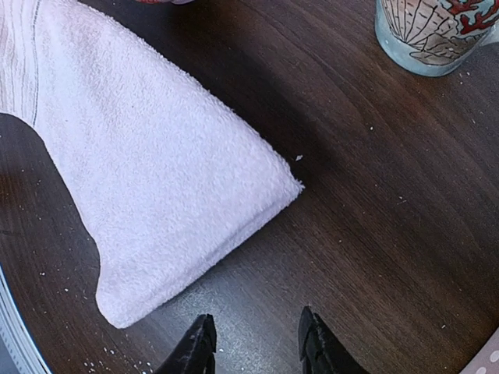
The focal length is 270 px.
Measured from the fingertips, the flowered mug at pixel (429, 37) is 172 mm away.
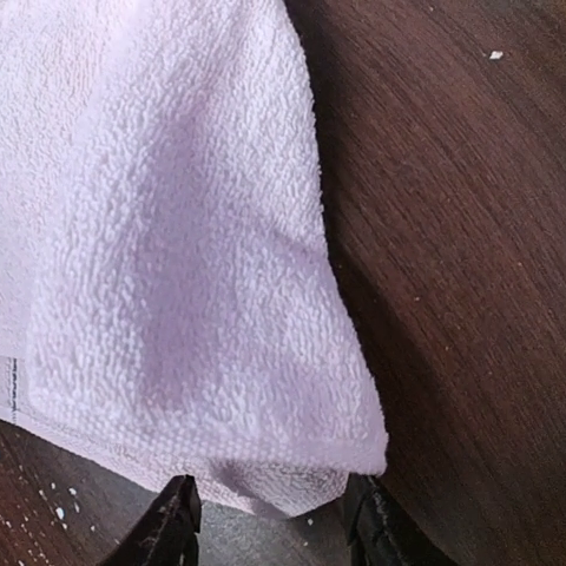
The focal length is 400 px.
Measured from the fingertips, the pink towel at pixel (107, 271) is 67 mm away.
